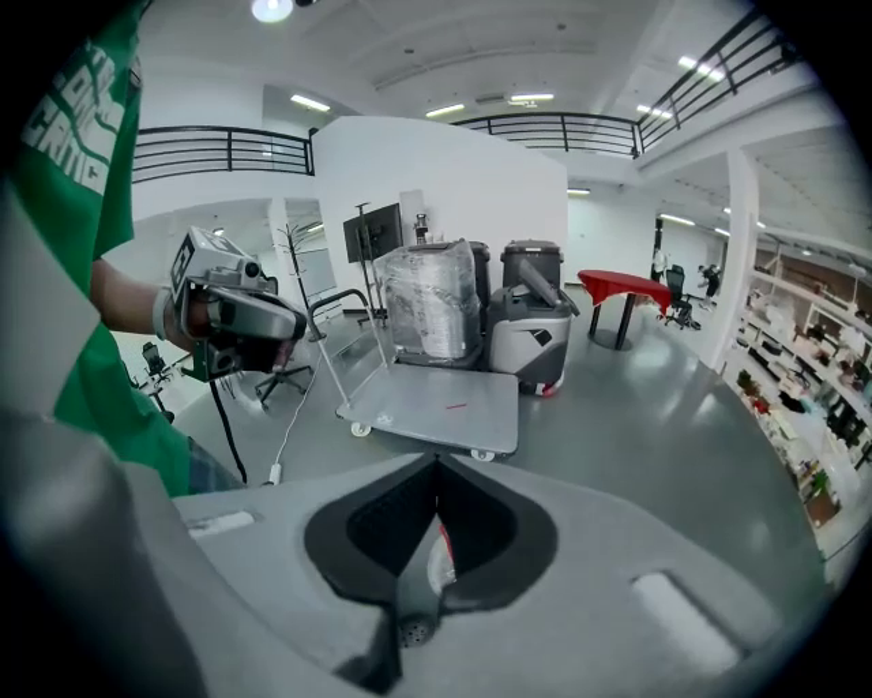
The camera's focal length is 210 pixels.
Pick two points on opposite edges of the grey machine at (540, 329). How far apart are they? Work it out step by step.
Real size ≈ 53.8 cm
Endpoints: (488, 315), (569, 337)
Size in pixels = √((569 - 488)² + (337 - 315)²) = 84 px
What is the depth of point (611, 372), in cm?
155.5
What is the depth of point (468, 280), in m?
1.439
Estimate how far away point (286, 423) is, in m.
1.407
